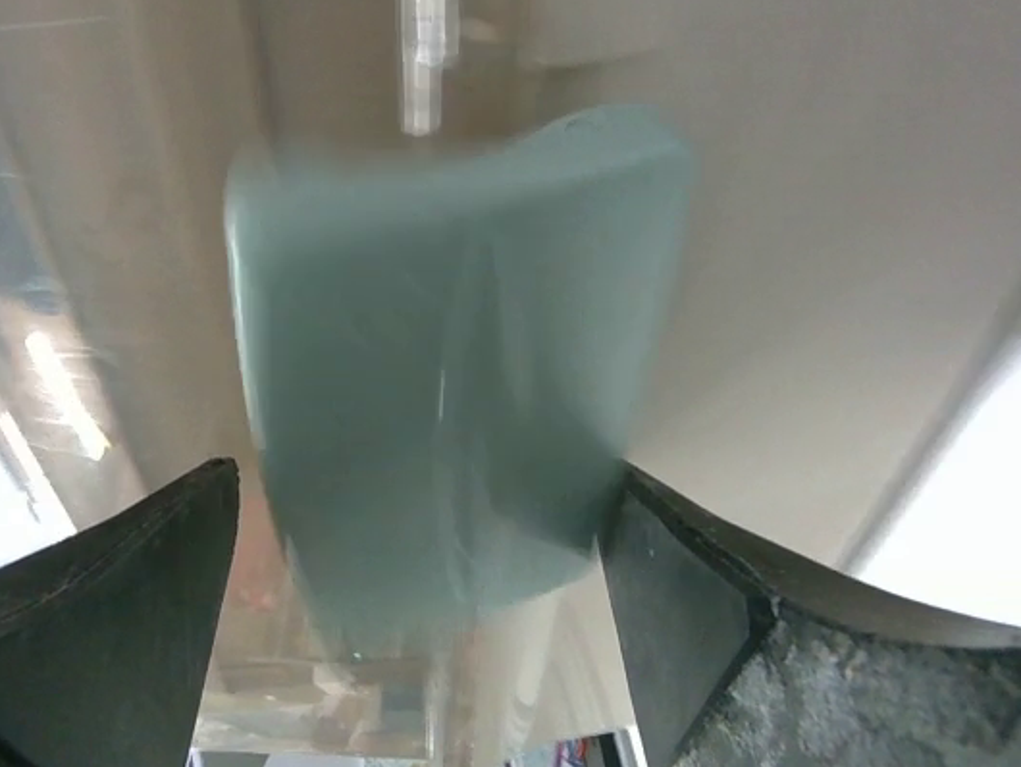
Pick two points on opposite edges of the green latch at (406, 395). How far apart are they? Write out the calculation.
Actual size: about 6.2 cm
Edge pixels: (252, 422), (648, 354)
Apparent size = sqrt((648 - 252)^2 + (422 - 354)^2) = 402 px
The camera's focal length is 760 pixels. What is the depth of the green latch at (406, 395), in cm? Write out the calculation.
Distance = focal length * actual size / apparent size = 760 * 6.2 / 402 = 11.7 cm
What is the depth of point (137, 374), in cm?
15.1
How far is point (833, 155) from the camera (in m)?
0.119
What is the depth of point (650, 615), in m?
0.112
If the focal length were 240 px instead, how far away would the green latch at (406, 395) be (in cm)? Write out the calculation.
Distance = focal length * actual size / apparent size = 240 * 6.2 / 402 = 3.7 cm
